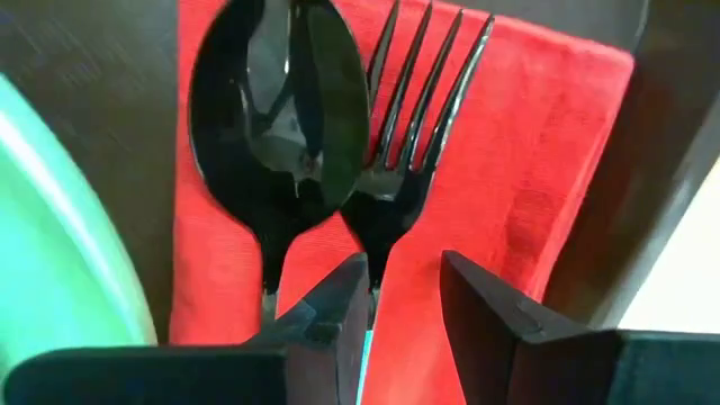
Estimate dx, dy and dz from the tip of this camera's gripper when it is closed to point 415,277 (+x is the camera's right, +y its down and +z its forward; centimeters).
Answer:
(0.5, 0.5, 0.5)

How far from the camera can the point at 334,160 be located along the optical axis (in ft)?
0.294

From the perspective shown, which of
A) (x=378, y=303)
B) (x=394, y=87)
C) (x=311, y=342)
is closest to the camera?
(x=311, y=342)

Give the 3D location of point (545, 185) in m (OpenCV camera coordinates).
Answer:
(0.051, -0.005, 0.104)

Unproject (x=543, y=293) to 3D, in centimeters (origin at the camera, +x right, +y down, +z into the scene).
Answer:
(5.8, 2.9, 11.8)

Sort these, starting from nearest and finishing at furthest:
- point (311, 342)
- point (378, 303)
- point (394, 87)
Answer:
point (311, 342)
point (394, 87)
point (378, 303)

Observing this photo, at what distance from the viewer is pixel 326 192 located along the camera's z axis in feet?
0.308

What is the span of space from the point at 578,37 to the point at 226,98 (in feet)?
0.307

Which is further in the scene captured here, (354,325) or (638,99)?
(638,99)

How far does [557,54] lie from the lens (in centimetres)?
9.1

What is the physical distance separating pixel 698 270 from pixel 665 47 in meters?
0.097

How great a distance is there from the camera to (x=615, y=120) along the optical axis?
104mm

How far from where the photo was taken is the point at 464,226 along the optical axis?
0.108 metres

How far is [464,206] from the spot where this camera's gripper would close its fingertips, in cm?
2.5

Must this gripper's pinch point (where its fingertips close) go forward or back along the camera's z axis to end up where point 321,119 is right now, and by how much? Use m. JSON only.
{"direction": "back", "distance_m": 0.024}

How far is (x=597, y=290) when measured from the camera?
114 millimetres

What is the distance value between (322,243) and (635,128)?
3.73 inches

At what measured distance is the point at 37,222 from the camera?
0.098m

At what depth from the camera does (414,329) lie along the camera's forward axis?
0.120 metres

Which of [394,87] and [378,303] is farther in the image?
[378,303]

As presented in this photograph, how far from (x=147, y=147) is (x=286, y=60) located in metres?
0.050

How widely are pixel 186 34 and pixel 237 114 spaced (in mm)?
24

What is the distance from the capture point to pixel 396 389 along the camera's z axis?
0.428 feet

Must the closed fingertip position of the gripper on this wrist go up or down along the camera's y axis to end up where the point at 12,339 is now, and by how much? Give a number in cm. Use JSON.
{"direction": "down", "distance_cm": 2.3}

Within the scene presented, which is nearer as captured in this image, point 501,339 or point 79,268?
point 501,339

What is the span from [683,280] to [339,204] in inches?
5.66

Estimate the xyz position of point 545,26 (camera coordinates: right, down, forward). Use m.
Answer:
(0.048, -0.048, 0.098)
